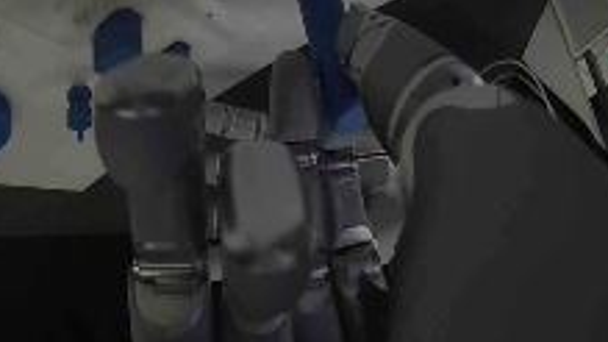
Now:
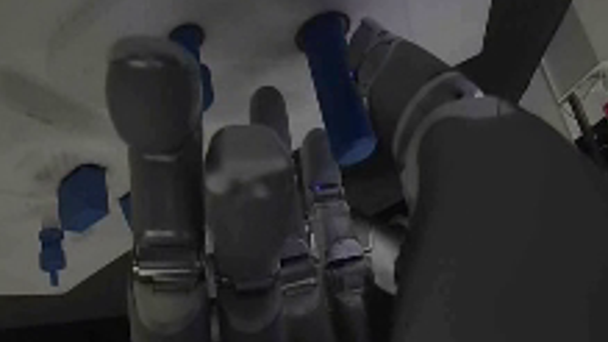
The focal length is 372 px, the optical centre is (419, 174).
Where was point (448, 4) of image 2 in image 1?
out of view
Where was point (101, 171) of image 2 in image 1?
[138, 19]
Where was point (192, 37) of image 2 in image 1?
out of view
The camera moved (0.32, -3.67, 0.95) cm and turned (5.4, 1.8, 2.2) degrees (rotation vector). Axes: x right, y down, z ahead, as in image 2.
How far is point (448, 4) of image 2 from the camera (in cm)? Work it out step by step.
Same point in image 1: out of view, so can't triangulate
Estimated depth ≈ 17.3 cm
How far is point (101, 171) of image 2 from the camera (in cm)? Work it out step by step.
Same point in image 1: (138, 19)
Lens distortion: too large to triangulate
Estimated depth ≈ 12.5 cm
